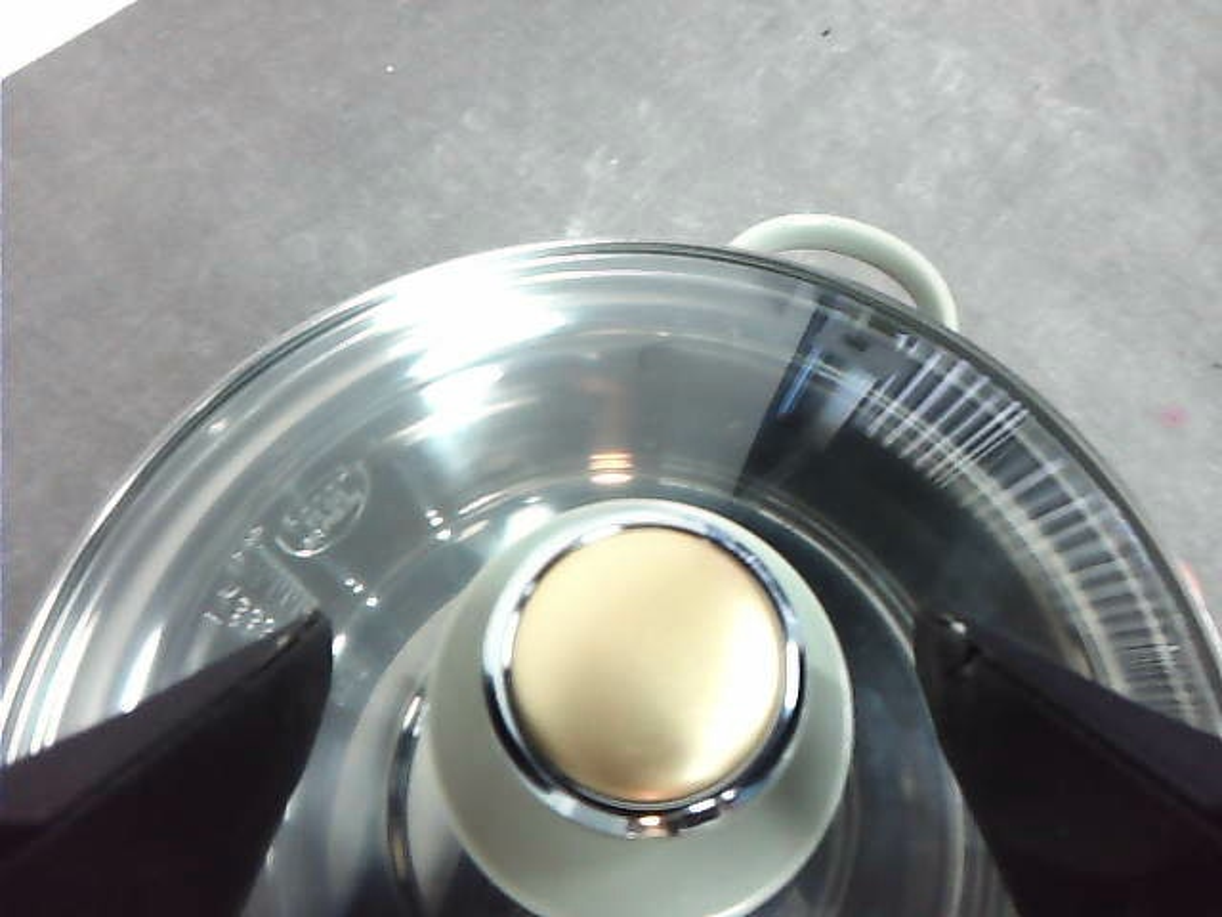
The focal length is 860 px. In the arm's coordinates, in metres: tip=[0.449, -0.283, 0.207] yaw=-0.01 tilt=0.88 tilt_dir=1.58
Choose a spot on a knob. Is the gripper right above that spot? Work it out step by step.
Knob: pixel (648, 677)
Going straight down, the gripper lands at: (624, 635)
Gap right in the picture ≈ 0.003 m
Gap up in the picture ≈ -0.008 m
Picture right, in the arm's axes = (cos(yaw), sin(yaw)) = (cos(-0.01), sin(-0.01)) = (1.000, -0.010)
Picture up, in the arm's axes = (-sin(yaw), cos(yaw)) = (0.010, 1.000)
Move = gap right × picture right + gap up × picture up = 0.003 × (1.000, -0.010) + (-0.008) × (0.010, 1.000) = (0.003, -0.008) m
Target = tip + move = (0.449, -0.283) + (0.003, -0.008) = (0.452, -0.291) m
Distance to move = √(0.003² + (-0.008)²) = 0.009 m
Lined up (within 0.02 m)? 0.009 < 0.02, so yes
